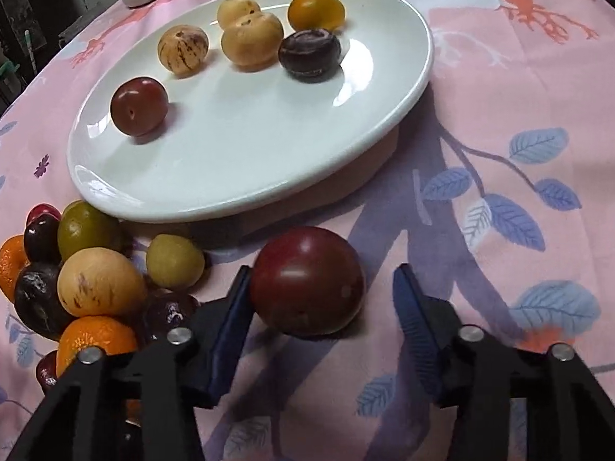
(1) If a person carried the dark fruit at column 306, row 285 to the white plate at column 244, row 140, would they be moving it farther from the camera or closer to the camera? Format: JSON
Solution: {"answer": "farther"}
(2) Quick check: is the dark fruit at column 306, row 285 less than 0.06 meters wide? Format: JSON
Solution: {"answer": true}
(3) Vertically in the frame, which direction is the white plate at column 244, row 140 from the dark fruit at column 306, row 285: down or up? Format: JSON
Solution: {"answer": "up"}
